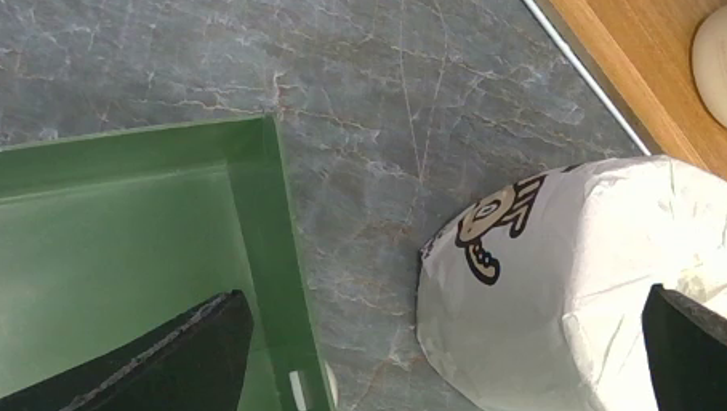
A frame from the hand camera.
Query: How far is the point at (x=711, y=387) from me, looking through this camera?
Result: The depth is 10.5 cm.
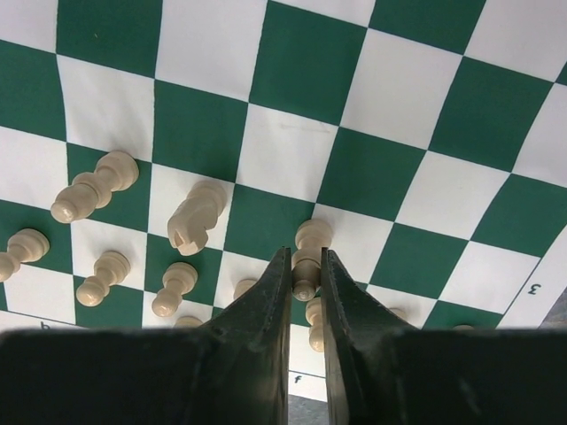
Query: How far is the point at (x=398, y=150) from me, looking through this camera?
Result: The depth is 15.4 cm.
